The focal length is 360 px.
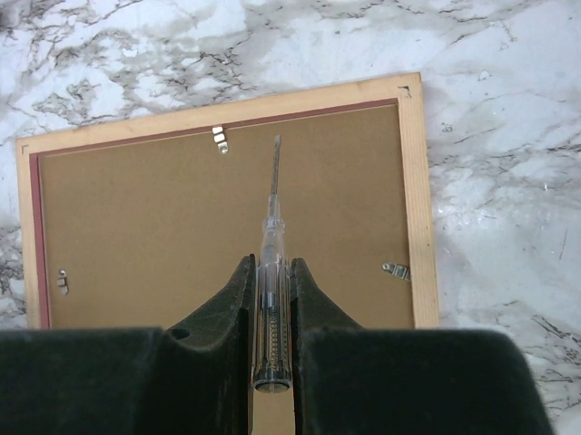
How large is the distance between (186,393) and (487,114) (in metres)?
0.251

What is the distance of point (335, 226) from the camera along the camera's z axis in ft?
0.819

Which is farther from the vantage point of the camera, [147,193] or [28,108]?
[28,108]

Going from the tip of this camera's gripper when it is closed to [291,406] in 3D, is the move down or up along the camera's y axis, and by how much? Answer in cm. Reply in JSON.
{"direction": "down", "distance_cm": 11.7}

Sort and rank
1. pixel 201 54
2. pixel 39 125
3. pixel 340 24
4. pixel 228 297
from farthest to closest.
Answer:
pixel 39 125, pixel 201 54, pixel 340 24, pixel 228 297

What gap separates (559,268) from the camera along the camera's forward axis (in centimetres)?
22.3

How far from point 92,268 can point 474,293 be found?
0.983 feet

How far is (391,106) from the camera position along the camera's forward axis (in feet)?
0.783

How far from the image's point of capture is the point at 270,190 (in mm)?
259

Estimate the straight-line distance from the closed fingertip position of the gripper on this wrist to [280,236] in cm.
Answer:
1.2

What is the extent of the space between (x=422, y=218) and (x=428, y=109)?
0.078 meters

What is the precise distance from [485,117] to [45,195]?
0.357 meters

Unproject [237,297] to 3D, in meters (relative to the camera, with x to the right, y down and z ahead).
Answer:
(-0.016, 0.022, 0.100)

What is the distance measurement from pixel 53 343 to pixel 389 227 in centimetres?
22.5

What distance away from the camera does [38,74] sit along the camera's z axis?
32.6 cm

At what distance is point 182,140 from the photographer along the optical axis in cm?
27.8

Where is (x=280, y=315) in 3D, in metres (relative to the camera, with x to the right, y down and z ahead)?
(-0.004, 0.031, 0.115)

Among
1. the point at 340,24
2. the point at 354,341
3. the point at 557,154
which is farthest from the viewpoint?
the point at 340,24

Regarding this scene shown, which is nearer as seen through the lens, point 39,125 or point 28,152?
point 28,152

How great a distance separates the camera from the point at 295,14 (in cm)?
26.5

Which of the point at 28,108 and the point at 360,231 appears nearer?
the point at 360,231

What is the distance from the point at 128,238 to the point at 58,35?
201mm

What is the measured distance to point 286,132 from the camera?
10.14 inches

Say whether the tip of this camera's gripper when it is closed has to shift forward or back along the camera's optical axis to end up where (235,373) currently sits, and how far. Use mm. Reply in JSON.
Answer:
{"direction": "back", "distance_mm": 81}

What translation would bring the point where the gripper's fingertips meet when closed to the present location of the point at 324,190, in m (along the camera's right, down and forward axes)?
(0.028, -0.040, 0.102)

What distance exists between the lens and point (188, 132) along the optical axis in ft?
0.898

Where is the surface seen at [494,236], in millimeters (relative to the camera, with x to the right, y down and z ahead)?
(132, 11, 233)
